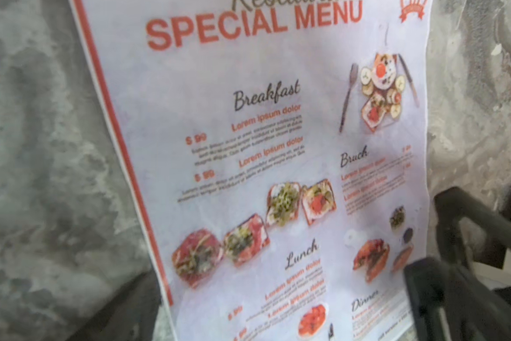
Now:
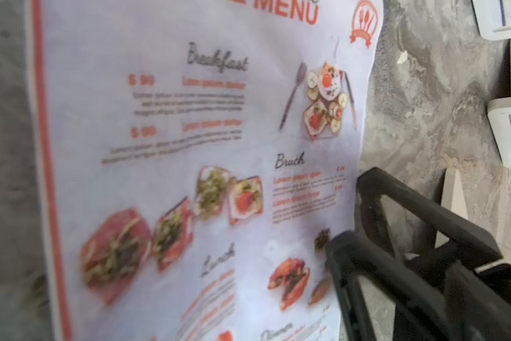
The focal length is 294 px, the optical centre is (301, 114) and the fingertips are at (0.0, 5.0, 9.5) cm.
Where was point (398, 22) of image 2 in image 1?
[496, 15]
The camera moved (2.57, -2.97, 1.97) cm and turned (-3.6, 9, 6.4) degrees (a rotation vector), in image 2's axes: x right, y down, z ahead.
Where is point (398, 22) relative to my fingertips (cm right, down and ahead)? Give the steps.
In image 1: (496, 15)
Lens distortion: small
With the camera's turn undone = (496, 15) rotated by (3.6, -9, -6.4) degrees = (427, -14)
Disparity in y = -14 - 22 = -36 px
Pixels from centre = -14 - 114 = -128 px
Depth = (focal length · move down - pixels from centre · move ahead) / disparity = (294 · (-2.97) - (-128) · 1.97) / (-36) = (-873.18 - (-252.16)) / (-36) = -621.02 / (-36) = 17.3 cm
Right of the camera ≈ 5.7 cm
Down from the camera ≈ -5.0 cm
From the fingertips = (right, down, depth) - fingertips = (5.7, -5.0, 17.3) - (0.0, 5.0, 9.5) = (5.7, -10.0, 7.8) cm
Between the fingers? no
